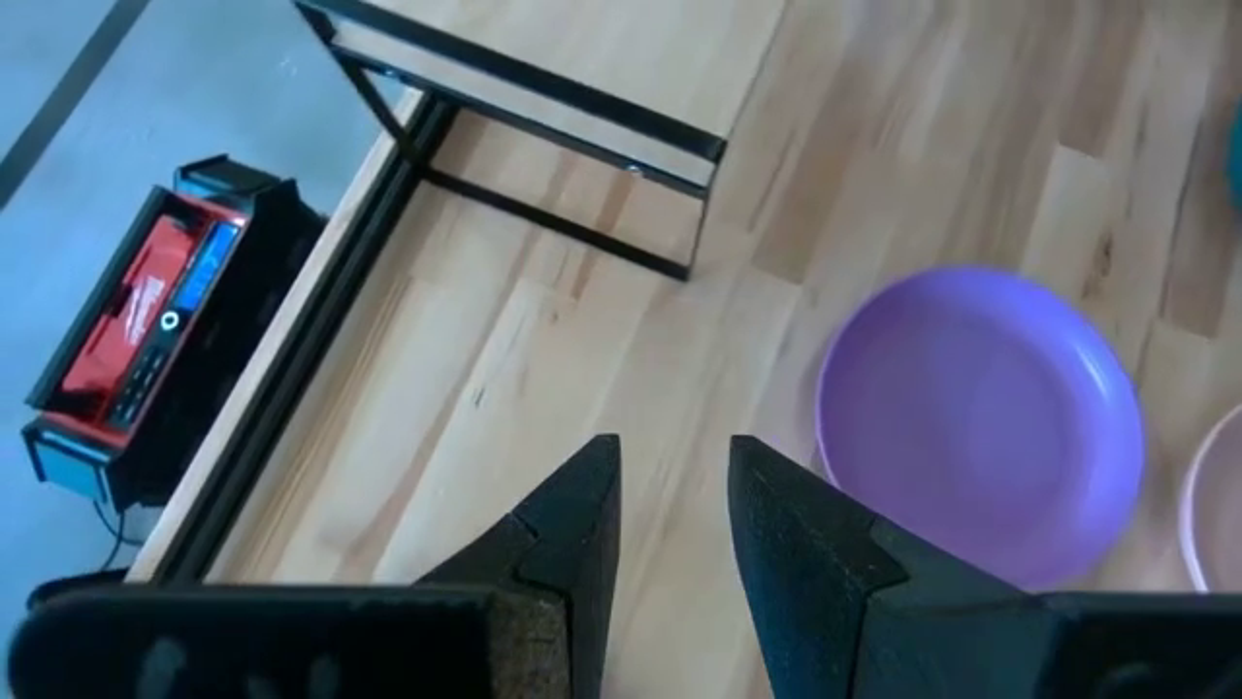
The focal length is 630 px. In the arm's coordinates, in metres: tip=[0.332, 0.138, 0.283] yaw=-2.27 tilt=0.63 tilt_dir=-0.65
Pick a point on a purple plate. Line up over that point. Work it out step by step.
Purple plate: at (980, 416)
Going straight down, the gripper lands at: (661, 516)
Gap right in the picture ≈ 0.208 m
Gap up in the picture ≈ 0.061 m
Picture right, in the arm's axes = (cos(yaw), sin(yaw)) = (cos(-2.27), sin(-2.27)) = (-0.644, -0.765)
Picture up, in the arm's axes = (-sin(yaw), cos(yaw)) = (0.765, -0.644)
Move = gap right × picture right + gap up × picture up = 0.208 × (-0.644, -0.765) + 0.061 × (0.765, -0.644) = (-0.087, -0.198) m
New position = tip + move = (0.332, 0.138) + (-0.087, -0.198) = (0.245, -0.060) m
Distance to move = √((-0.087)² + (-0.198)²) = 0.216 m
Lined up before the move (within 0.02 m)? 0.216 ≥ 0.02, so no
